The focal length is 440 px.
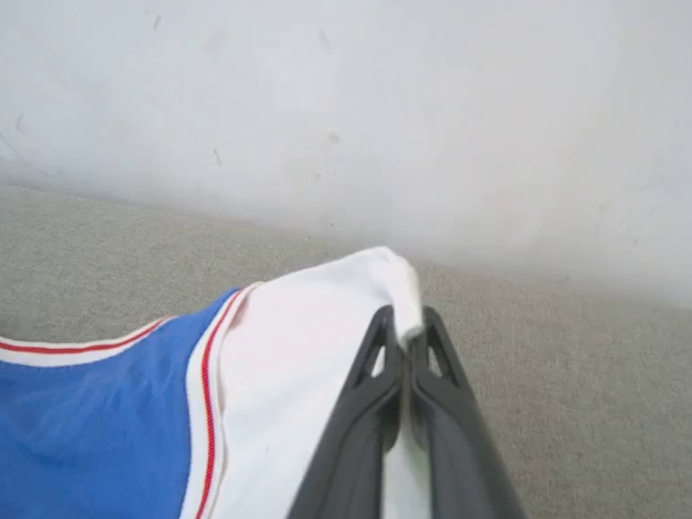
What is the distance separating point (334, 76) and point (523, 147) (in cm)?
17.3

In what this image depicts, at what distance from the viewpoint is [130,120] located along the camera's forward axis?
1.551 ft

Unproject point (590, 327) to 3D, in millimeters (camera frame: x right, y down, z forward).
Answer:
(189, 53, 324)

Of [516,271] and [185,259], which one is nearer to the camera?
[185,259]

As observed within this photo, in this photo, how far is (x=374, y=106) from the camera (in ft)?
1.265

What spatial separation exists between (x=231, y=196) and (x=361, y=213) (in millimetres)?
146

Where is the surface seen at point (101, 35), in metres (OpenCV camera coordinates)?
(-0.213, -0.196, 0.412)

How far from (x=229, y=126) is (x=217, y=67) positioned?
58mm

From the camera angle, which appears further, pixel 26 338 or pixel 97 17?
pixel 97 17

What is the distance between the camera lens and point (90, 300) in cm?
32.1

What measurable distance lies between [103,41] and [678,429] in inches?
21.62

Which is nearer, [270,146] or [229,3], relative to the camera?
[229,3]

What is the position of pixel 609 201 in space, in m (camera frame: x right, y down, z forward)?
(0.243, -0.054, 0.385)

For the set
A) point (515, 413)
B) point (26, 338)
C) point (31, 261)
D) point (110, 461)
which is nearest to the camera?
point (110, 461)

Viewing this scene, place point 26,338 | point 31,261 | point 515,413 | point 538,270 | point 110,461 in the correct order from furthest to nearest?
point 538,270 → point 31,261 → point 26,338 → point 515,413 → point 110,461

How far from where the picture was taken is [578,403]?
274 mm

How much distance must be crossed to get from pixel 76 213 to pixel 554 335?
405 mm

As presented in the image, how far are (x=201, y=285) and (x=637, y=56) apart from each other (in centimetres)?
35.7

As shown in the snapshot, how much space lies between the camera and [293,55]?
37.3cm

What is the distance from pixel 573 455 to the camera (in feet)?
0.811

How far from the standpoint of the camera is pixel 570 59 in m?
0.310

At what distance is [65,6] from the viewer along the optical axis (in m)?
0.400

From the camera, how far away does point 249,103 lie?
0.420m
